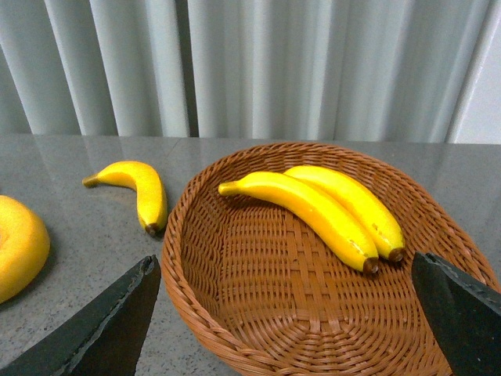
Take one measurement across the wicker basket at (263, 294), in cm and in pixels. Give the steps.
True size: about 24.5 cm
Opposite edges: (162, 258), (485, 259)
Size in pixels = sqrt((485 - 162)^2 + (259 - 258)^2) = 323 px
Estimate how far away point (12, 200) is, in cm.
35.9
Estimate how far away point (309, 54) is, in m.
0.58
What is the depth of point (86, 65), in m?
0.60
